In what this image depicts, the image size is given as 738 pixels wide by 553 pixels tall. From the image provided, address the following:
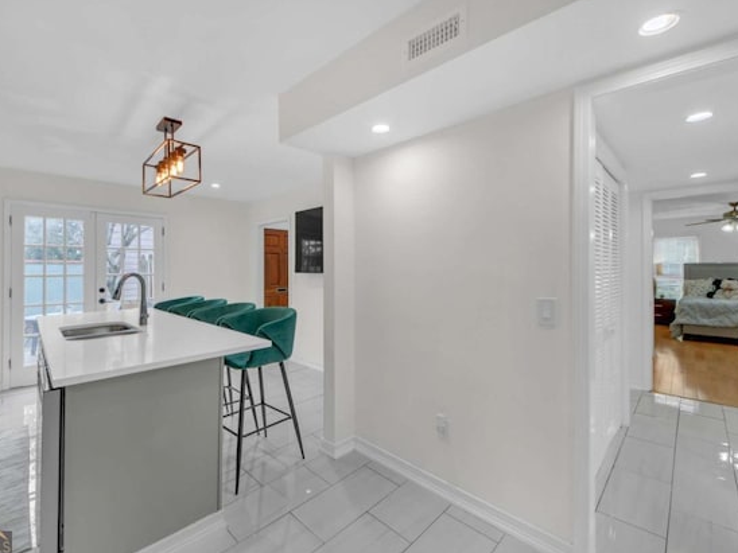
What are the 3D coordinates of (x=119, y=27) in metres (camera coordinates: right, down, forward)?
(-1.14, -1.14, 1.56)

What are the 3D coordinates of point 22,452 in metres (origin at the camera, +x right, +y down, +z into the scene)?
(-2.55, 1.29, 2.52)

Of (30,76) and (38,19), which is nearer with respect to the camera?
(38,19)

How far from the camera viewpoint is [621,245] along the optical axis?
280cm

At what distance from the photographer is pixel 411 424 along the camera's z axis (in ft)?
7.56

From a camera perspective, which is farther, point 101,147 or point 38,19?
point 101,147

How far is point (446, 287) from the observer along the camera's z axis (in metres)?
2.09

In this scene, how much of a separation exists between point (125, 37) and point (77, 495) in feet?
6.59

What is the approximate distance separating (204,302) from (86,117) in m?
1.86

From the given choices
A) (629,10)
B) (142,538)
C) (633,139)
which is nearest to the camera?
(629,10)

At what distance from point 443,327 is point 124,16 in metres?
2.18

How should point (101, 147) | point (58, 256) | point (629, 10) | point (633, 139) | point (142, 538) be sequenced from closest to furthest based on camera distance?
point (629, 10), point (142, 538), point (633, 139), point (101, 147), point (58, 256)

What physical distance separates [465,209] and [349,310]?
1.12 meters

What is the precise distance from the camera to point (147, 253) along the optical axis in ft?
15.3

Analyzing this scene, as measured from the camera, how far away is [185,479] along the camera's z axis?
1640 millimetres

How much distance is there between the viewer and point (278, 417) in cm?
314

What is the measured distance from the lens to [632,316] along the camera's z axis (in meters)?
3.83

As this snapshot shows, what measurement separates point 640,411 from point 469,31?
143 inches

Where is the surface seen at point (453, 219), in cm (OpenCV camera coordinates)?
(48, -33, 205)

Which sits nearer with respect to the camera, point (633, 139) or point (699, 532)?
point (699, 532)

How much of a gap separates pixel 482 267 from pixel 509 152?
0.60m

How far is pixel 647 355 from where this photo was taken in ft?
12.5

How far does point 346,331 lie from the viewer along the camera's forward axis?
2.61 m
